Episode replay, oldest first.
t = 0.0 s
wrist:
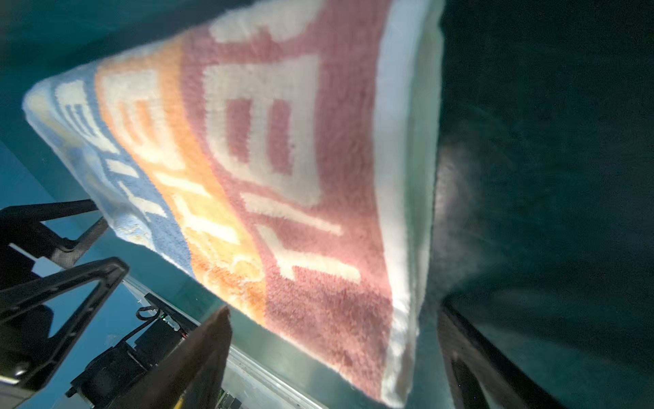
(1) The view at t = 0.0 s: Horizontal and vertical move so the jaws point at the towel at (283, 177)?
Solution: Left by 0.5 inches, then up by 2.3 inches
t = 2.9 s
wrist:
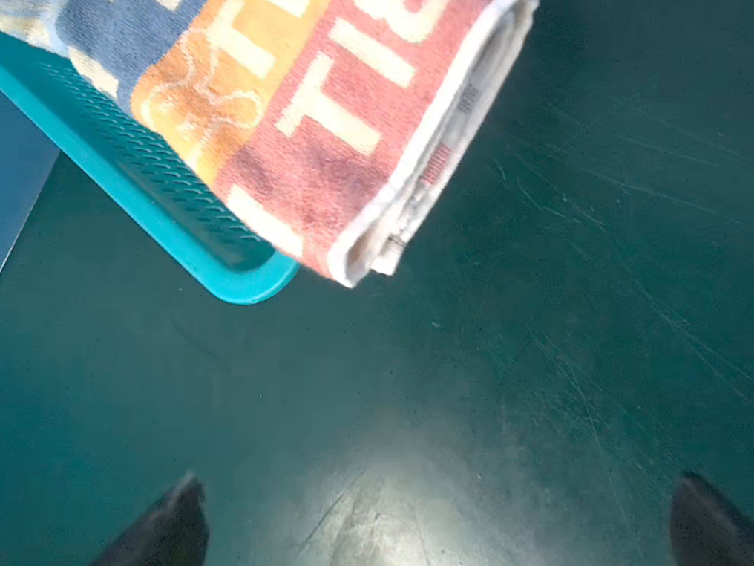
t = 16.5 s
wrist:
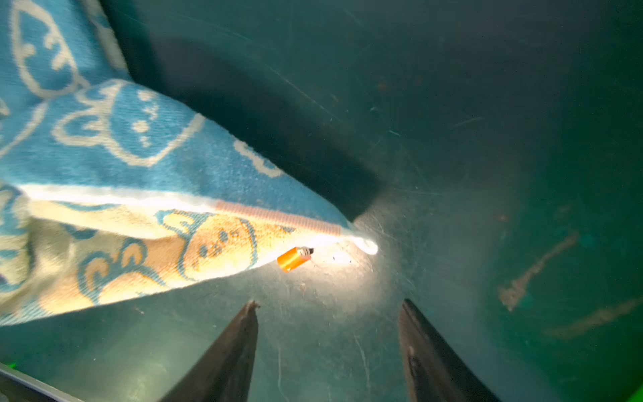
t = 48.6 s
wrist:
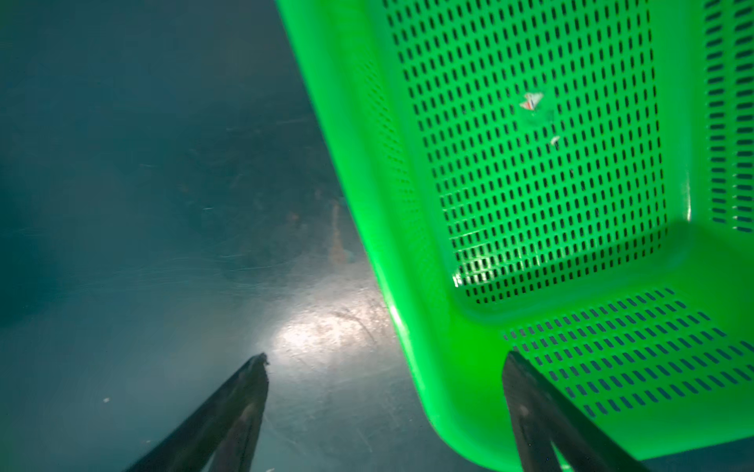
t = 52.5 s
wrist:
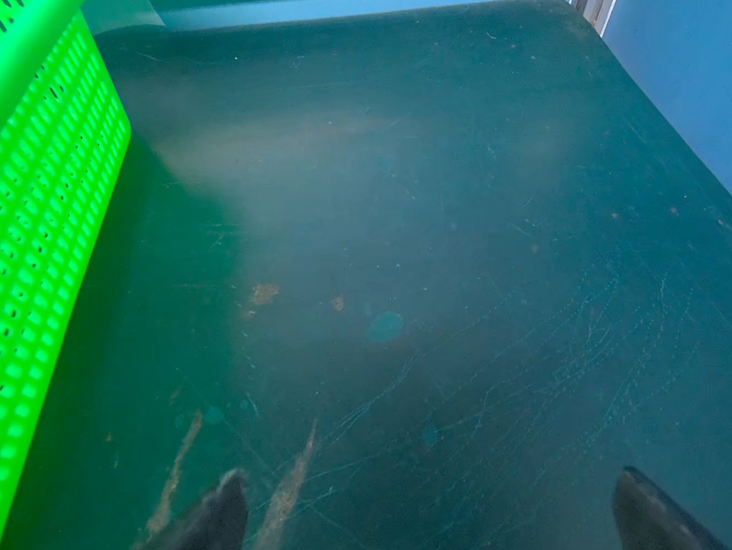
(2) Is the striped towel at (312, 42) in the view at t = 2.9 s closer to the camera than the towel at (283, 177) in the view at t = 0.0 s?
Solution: No
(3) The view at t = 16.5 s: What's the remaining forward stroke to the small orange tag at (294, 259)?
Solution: 1.9 inches
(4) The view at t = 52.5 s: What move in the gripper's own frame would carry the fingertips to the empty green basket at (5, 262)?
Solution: Left by 6.8 inches, then up by 1.0 inches, then forward by 3.3 inches
